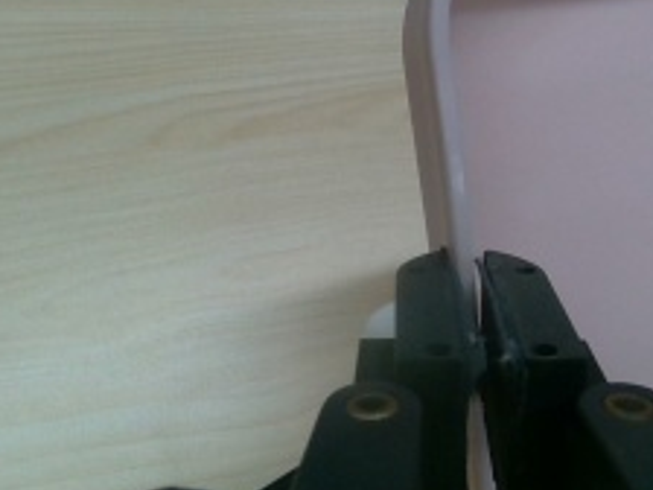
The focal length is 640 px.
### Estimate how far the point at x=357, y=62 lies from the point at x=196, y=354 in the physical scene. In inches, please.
6.0

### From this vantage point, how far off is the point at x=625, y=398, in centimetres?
6.8

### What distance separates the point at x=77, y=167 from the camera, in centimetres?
27.5

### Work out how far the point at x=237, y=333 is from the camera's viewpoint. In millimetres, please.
264

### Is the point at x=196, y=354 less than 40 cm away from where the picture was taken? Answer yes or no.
Yes

